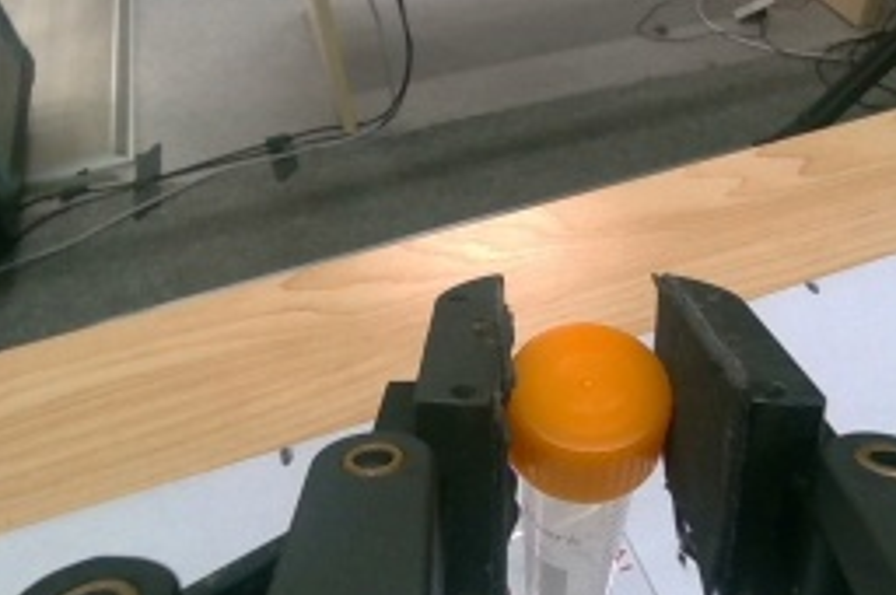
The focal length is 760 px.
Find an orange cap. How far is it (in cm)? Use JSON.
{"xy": [589, 404], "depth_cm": 8.7}
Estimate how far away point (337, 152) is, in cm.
148.1
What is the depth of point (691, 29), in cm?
172.6
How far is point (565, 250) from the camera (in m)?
0.333
